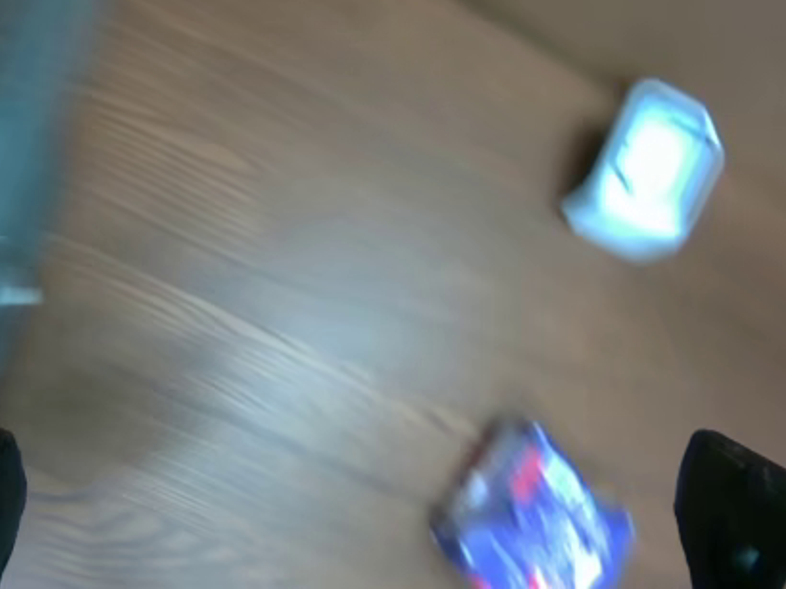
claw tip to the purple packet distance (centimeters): 44.8
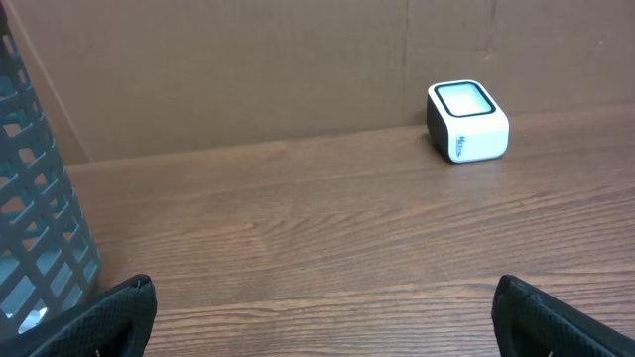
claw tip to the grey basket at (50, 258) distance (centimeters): 26.9
